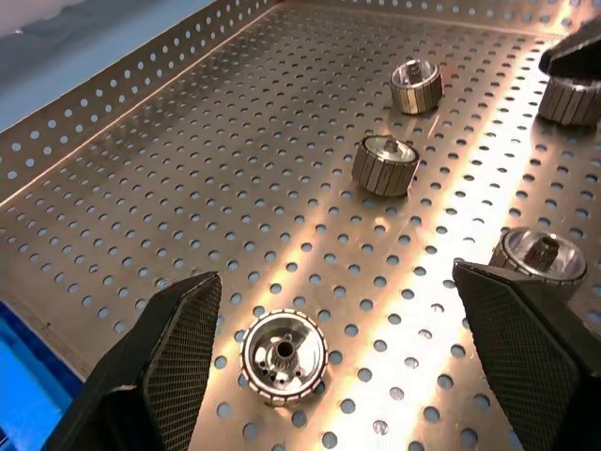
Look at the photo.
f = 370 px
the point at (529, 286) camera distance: 0.077m
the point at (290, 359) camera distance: 0.158m
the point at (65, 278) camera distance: 0.221m
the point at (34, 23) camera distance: 0.474m
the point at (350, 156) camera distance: 0.257m
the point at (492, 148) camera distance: 0.243m
